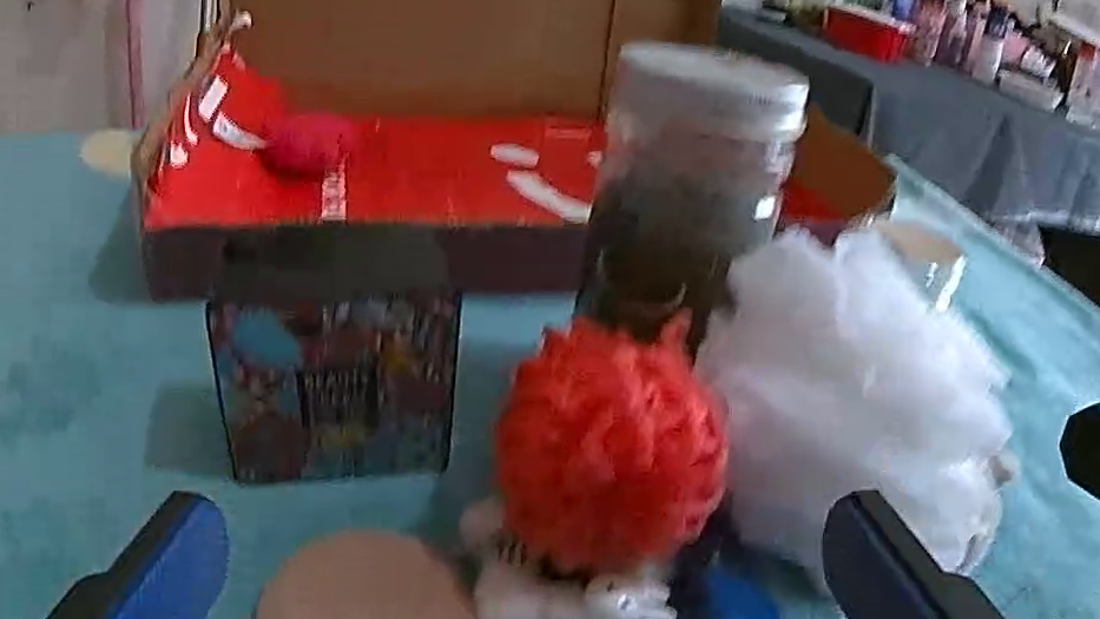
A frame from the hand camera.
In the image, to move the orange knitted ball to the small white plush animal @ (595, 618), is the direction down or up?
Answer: down
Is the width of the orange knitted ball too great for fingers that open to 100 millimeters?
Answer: Nope.
